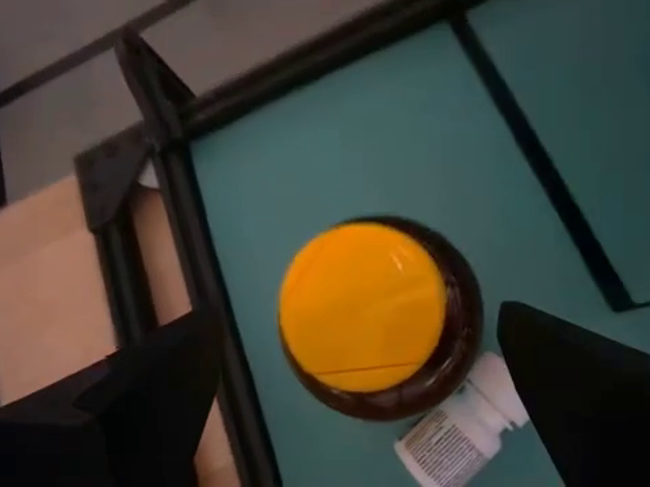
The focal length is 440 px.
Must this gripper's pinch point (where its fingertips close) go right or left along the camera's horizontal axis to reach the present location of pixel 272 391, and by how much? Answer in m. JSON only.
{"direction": "left", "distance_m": 0.039}

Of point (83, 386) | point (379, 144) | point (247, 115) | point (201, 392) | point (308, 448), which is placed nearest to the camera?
point (83, 386)

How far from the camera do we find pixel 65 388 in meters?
0.064

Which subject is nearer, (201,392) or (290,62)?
(201,392)

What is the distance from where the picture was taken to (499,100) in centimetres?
25.9

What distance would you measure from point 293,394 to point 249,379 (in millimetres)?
27

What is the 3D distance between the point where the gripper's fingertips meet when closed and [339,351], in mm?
17

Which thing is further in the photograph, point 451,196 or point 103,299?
point 103,299

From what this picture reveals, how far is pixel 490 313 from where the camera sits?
9.19 inches

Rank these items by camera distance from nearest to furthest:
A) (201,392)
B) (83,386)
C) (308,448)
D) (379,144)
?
(83,386) → (201,392) → (308,448) → (379,144)

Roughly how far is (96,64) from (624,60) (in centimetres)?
167.0

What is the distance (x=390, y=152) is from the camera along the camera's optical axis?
268mm

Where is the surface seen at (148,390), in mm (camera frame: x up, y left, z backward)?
(-24, 29, -70)

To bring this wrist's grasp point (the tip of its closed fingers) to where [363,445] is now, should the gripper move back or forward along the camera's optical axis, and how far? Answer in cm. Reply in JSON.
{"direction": "forward", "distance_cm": 12.2}

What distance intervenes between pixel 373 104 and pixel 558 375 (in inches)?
8.87

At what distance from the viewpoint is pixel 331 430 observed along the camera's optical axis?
0.775 ft

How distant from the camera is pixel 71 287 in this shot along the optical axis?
29.9 centimetres

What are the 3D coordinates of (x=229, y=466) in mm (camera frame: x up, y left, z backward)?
(-123, 53, -240)

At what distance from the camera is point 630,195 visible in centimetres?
23.0

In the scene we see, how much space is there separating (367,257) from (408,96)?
18.1 centimetres

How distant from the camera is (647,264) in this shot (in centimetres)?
22.1

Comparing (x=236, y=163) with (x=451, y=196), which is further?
(x=236, y=163)

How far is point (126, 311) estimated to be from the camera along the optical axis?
0.894 feet

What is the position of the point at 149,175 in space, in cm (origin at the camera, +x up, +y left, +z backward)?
(4.6, 11.8, -29.4)

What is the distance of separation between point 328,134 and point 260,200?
0.198 ft

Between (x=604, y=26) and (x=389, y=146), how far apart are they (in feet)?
0.462

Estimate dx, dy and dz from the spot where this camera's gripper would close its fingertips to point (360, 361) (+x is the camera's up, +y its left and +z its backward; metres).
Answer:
(-0.013, 0.000, -0.011)
